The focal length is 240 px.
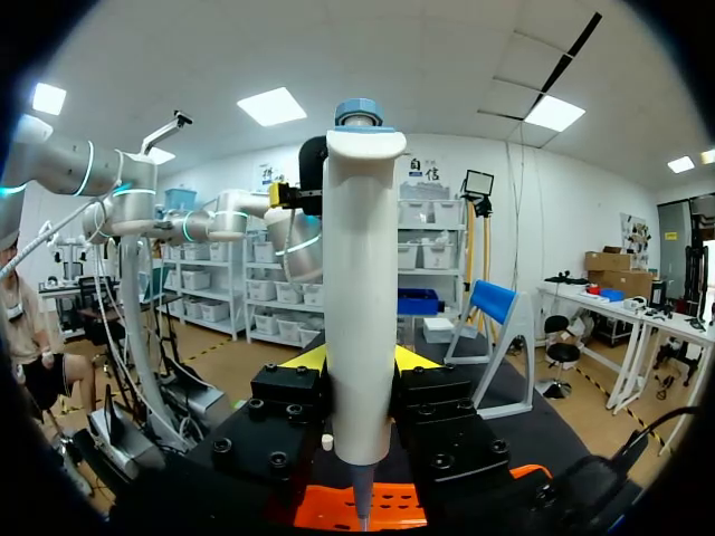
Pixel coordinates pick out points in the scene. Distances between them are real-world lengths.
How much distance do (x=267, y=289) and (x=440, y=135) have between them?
279.6 cm

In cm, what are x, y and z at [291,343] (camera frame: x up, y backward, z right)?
(-89.9, -237.3, -77.7)

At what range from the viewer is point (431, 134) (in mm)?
2599

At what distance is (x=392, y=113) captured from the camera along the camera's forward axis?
2225 millimetres

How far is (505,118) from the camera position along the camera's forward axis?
6.334ft

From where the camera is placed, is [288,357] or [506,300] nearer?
[506,300]

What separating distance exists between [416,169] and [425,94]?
977mm

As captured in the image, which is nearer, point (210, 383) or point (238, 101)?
point (210, 383)

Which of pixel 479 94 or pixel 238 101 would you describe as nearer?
pixel 479 94

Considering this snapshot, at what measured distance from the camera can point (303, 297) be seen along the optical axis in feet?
8.113

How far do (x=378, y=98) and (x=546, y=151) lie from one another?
248.9 centimetres

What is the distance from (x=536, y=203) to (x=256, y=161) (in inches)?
155.72

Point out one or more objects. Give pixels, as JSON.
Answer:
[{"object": "pipette", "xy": [360, 324]}]

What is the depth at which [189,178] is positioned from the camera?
328.2 centimetres

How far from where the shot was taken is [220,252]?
98.42 inches

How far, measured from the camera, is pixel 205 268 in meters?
3.168

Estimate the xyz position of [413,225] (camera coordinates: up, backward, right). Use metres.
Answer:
(0.329, -2.129, 0.473)

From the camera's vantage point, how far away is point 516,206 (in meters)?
2.430
